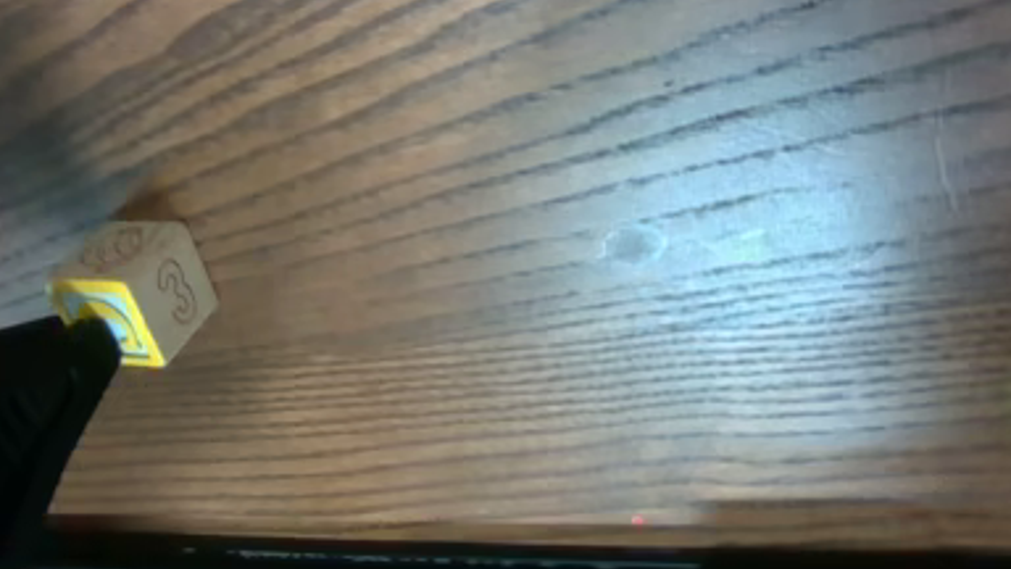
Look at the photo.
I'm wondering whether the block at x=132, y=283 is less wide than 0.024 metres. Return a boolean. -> false
